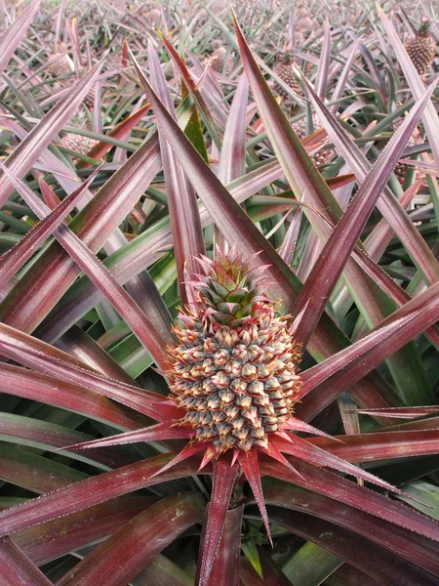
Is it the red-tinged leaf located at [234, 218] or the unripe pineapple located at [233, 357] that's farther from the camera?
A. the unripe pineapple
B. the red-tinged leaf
B
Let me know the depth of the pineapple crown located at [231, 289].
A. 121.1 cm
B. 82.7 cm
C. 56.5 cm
C
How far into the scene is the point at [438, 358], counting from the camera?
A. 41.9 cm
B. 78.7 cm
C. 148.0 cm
B
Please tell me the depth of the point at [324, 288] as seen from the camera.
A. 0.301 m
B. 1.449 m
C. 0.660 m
C
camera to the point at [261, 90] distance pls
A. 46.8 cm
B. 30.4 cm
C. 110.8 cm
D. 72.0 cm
D
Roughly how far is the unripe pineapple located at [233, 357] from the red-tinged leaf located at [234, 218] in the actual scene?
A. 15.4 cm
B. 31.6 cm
A
